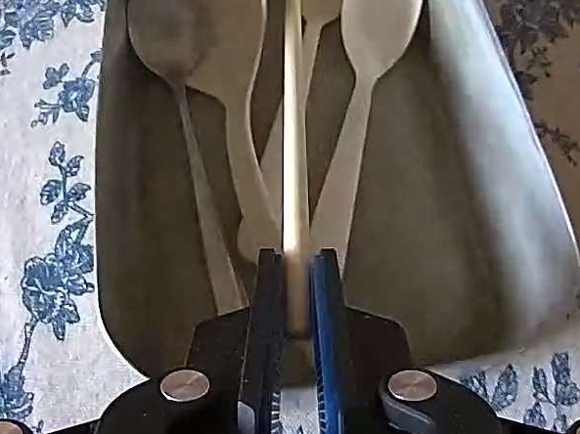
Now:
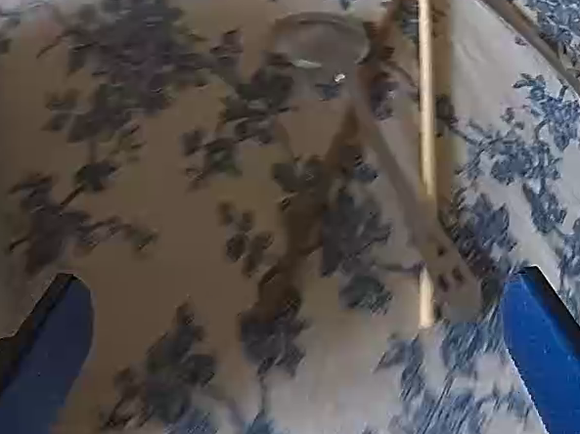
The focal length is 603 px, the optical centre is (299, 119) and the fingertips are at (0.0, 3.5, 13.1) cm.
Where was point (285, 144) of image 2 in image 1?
out of view
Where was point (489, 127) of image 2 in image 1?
out of view
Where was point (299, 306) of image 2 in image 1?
out of view
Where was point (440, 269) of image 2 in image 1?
out of view
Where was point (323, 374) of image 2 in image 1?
out of view
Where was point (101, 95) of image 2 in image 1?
[506, 13]
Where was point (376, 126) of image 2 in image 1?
out of view
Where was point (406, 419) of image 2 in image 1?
out of view
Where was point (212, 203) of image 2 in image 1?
out of view
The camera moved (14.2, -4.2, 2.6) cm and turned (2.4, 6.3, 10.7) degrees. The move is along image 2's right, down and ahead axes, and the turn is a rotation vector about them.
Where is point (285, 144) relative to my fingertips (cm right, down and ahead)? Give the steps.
Same point in image 1: out of view, so can't triangulate
Depth by eye ≈ 24.3 cm
Right of the camera = (x - centre x) * depth / focal length = (285 - 299) * 24.3 / 603 = -0.6 cm
Down from the camera = (y - centre y) * depth / focal length = (144 - 119) * 24.3 / 603 = 1.0 cm
From the fingertips = (right, down, depth) - fingertips = (-0.6, 1.0, 24.3) - (0.0, 3.5, 13.1) = (-0.6, -2.5, 11.2) cm
If I closed now, would that point be between the fingertips? no
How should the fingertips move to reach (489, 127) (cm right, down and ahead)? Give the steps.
Same point in image 1: out of view, so can't triangulate
Depth by eye ≈ 25.7 cm
Right of the camera ≈ 8.4 cm
Down from the camera ≈ 0.4 cm
From the fingertips = (right, down, depth) - fingertips = (8.4, 0.4, 25.7) - (0.0, 3.5, 13.1) = (8.4, -3.1, 12.6) cm
If I closed now, would that point be between the fingertips? no
